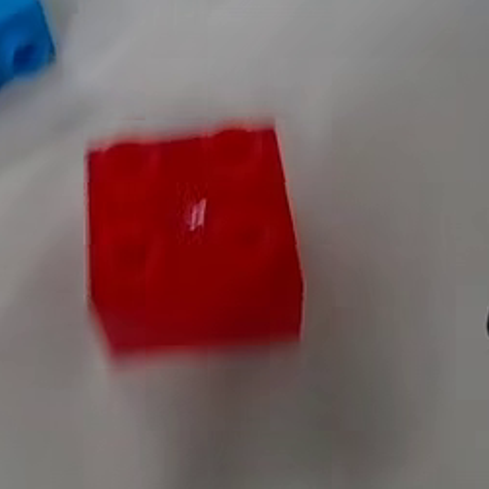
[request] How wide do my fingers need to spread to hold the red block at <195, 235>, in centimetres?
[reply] ~3 cm
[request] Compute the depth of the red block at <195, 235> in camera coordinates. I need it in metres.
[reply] ~0.12 m
